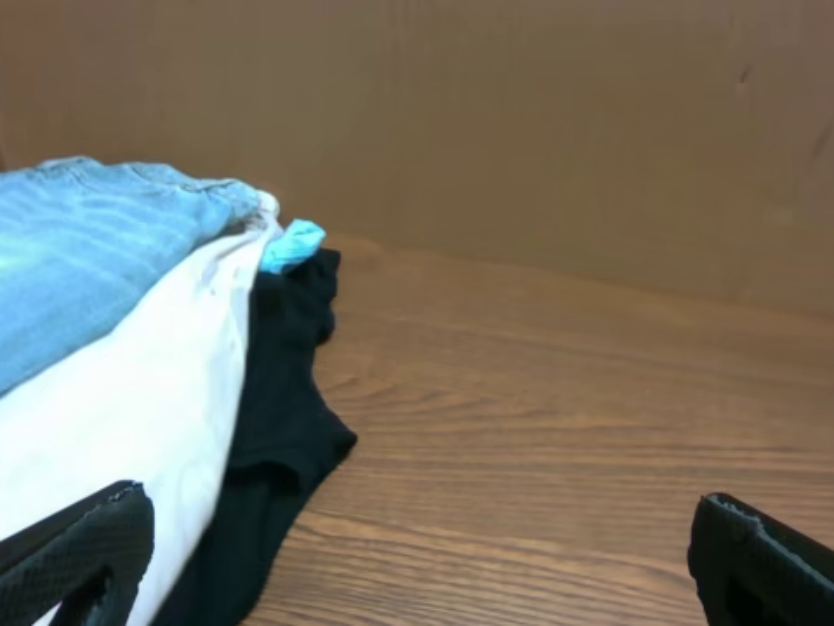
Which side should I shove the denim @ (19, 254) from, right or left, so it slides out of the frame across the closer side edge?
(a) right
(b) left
a
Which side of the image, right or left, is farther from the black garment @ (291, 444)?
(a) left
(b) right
b
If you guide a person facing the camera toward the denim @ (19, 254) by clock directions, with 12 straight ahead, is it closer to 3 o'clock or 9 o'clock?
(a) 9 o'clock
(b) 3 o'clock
b
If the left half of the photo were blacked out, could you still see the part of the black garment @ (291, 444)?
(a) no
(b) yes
a
